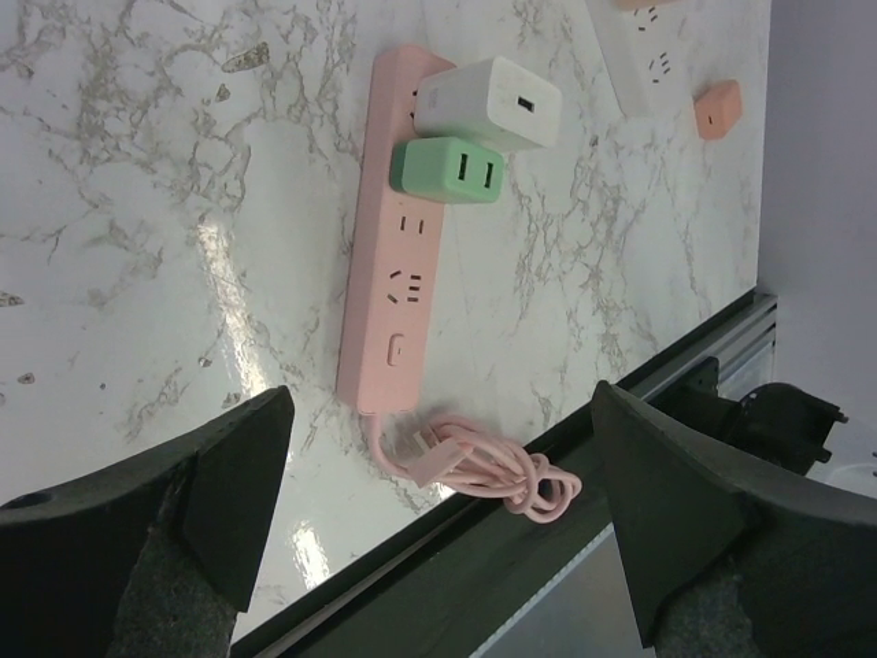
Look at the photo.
(1) Which is farther from the fingertips of the gripper in this image, the white adapter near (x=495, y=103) or the green plug?
Solution: white adapter
(2) Down or up in the picture: which way must the white adapter go to end up at the pink power strip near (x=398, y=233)?
Solution: down
(3) which way to slide the pink power strip so it lines up with the gripper, left or right in the photo?
Solution: right
